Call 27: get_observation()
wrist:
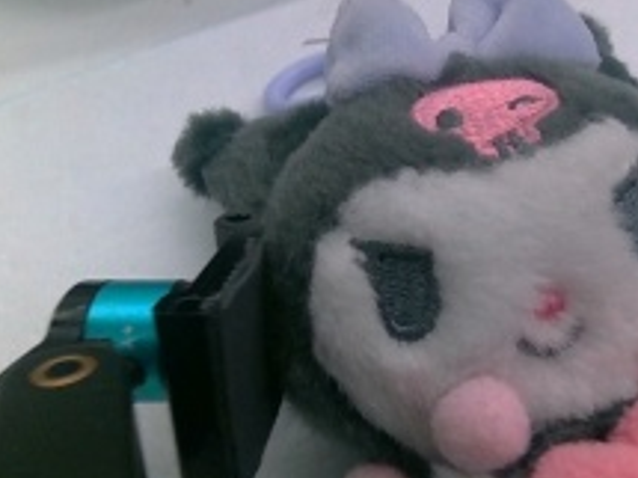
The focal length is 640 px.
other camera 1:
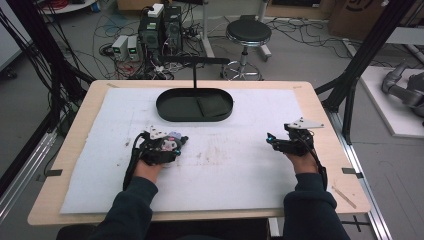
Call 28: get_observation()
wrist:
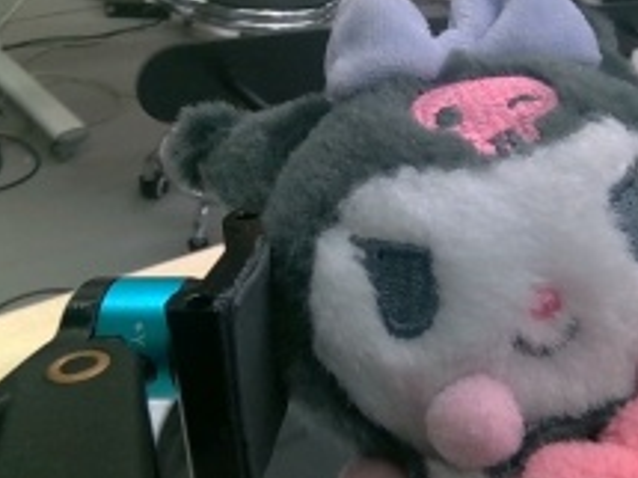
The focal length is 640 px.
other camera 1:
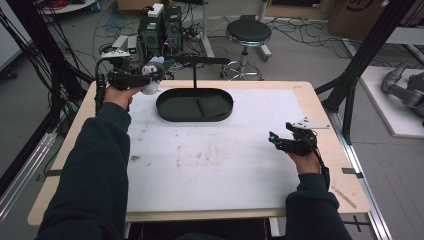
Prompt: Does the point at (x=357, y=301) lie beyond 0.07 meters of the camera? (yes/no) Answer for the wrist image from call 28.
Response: yes

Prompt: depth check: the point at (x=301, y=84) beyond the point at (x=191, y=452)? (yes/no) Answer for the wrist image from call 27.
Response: yes

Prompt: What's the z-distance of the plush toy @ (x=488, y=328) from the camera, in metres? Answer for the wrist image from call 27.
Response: 0.072 meters

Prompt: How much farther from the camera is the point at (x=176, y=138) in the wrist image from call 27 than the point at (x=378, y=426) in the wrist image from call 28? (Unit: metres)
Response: 0.054 meters

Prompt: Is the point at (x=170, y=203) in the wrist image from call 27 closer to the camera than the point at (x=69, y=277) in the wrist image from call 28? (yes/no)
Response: yes

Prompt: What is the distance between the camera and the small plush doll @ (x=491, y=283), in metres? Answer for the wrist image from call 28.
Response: 0.083 meters

